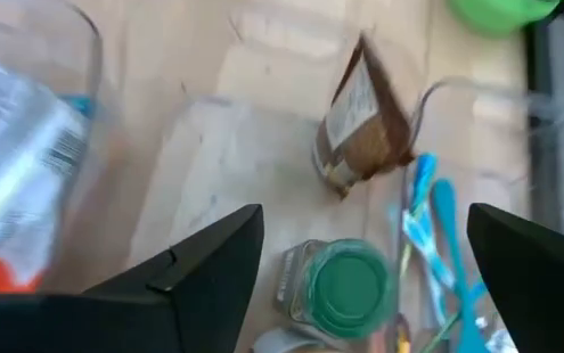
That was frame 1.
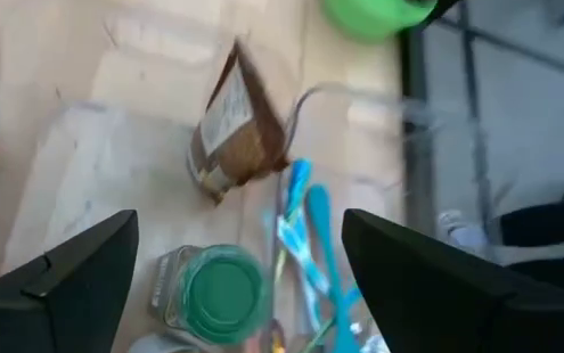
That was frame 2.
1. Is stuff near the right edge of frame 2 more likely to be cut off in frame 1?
yes
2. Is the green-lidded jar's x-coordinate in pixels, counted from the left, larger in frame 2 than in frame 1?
no
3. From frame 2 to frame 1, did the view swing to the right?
no
